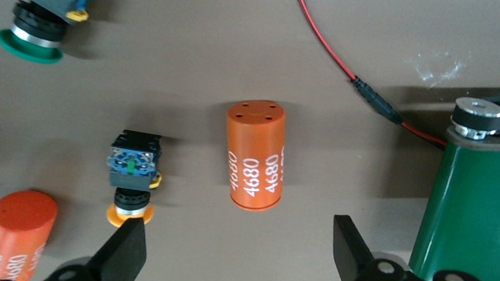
Q1. Locate an orange cylinder and estimate the distance from the camera (m). (Use 'null' if it's out of view.)
A1. [258, 157], 0.238m

Q2. What's the forward offset of the orange-yellow-capped button from the fingertips along the tool axis, in m? (Use 'null' if it's out of view.)
A2. 0.093m

